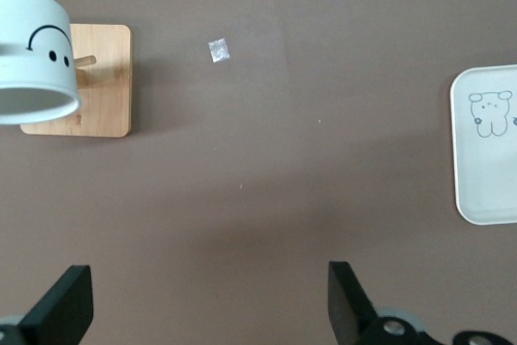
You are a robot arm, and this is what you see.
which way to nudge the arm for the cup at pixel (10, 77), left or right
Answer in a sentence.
To bring the tool in line with the cup at pixel (10, 77), nudge it left.

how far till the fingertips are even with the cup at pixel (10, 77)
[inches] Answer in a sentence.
Measured along the approach axis, the fingertips are short of the cup at pixel (10, 77) by 5.1 in.

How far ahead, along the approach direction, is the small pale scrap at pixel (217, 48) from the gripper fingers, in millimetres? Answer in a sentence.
In the gripper's forward direction, the gap from the tips to the small pale scrap at pixel (217, 48) measures 420 mm.

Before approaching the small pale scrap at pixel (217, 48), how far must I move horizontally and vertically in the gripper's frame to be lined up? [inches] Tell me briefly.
You'd move 0.8 in left and 5.1 in up.

